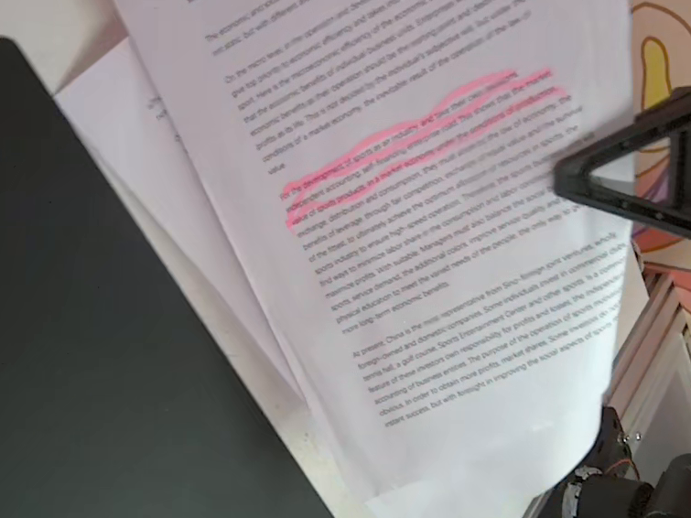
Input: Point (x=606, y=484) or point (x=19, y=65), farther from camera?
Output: Point (x=606, y=484)
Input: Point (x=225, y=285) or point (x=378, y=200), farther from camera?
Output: Point (x=225, y=285)
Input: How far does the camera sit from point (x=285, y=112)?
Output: 30.3cm
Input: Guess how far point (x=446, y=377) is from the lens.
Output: 31.6cm
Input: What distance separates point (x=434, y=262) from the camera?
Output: 30.3cm
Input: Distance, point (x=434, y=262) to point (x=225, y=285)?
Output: 12.1cm
